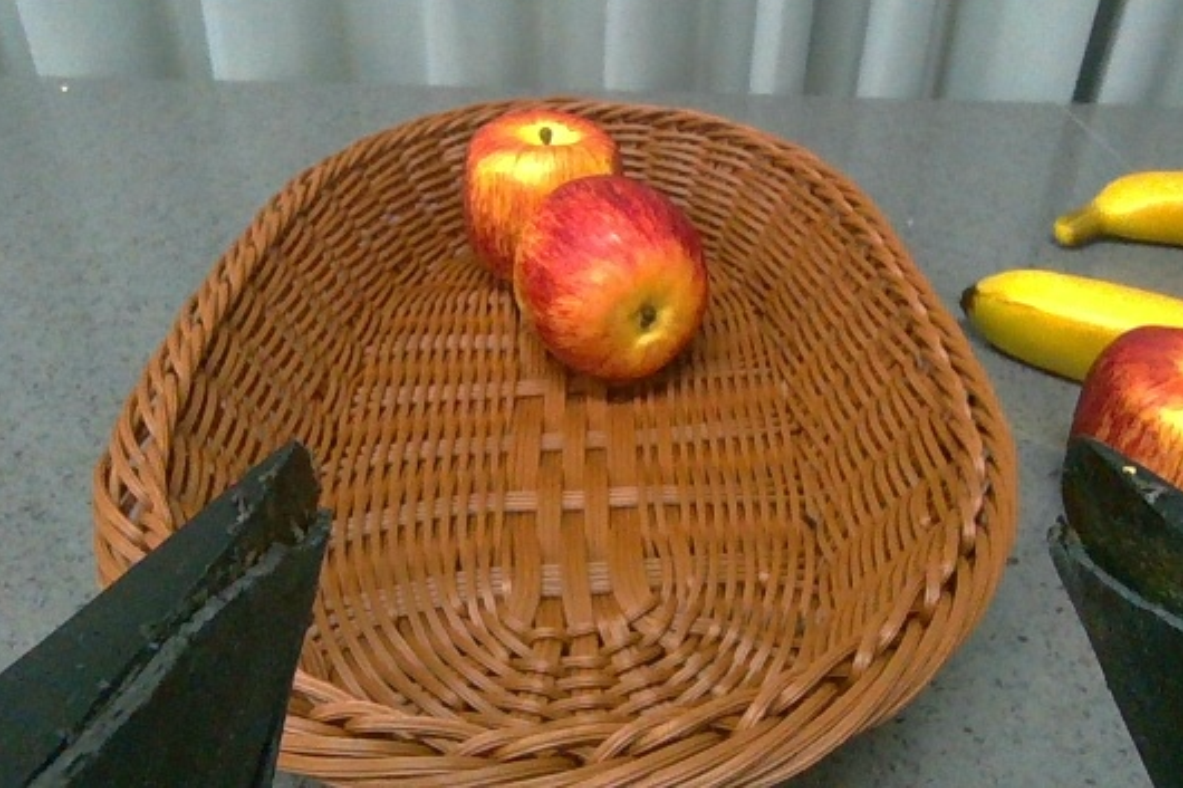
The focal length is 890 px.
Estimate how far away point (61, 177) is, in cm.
51.0
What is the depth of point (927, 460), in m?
0.234
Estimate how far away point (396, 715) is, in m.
0.155
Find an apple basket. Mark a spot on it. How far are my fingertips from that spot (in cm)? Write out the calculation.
Where the fingertips would meet: pixel (671, 453), depth ~ 10.2 cm
Apple basket: pixel (929, 612), depth ~ 18.1 cm
Forward = object depth - fingertip depth = 18.1 - 10.2 = 7.9 cm
Right of the fingertips ~ 6.0 cm
Down from the fingertips ~ 5.0 cm
Distance = sqrt(forward**2 + right**2 + down**2) = sqrt(7.9**2 + 6.0**2 + 5.0**2) = 11.1 cm
